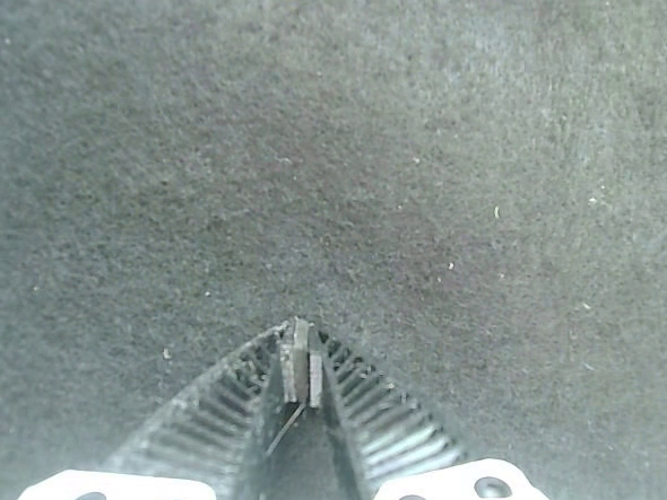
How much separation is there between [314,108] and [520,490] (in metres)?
0.101

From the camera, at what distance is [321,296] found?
14.2 cm

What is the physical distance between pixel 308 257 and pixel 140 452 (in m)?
0.065

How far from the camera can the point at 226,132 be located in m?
0.136

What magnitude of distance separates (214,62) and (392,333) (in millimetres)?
88

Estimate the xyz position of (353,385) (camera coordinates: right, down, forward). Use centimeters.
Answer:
(0.4, 2.9, 11.0)

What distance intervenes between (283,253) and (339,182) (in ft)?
0.081

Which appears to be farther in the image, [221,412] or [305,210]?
[305,210]

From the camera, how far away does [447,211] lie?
14.4 cm

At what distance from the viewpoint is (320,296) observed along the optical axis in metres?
0.142

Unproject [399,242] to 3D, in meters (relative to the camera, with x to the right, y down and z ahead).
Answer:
(0.018, -0.002, 0.143)

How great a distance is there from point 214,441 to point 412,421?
0.037 meters

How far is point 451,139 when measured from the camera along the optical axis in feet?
0.473

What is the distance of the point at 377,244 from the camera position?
142mm

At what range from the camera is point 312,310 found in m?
0.141

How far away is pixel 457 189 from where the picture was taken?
14.5 cm

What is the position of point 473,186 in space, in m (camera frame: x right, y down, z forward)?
(0.039, -0.018, 0.145)

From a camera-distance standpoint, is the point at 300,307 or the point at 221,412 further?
the point at 300,307

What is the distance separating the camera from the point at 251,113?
0.137 meters

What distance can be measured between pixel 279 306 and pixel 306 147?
0.144 ft

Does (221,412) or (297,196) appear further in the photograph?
(297,196)
